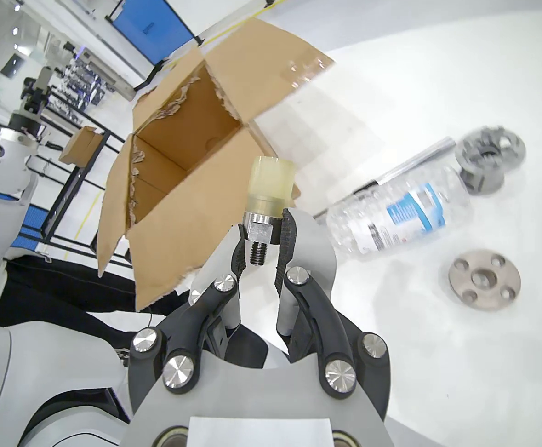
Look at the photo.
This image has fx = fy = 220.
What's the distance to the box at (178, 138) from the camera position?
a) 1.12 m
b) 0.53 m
b) 0.53 m

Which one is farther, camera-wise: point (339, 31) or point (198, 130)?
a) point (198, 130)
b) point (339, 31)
b) point (339, 31)

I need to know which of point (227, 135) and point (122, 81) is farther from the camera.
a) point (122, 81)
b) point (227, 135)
a) point (122, 81)

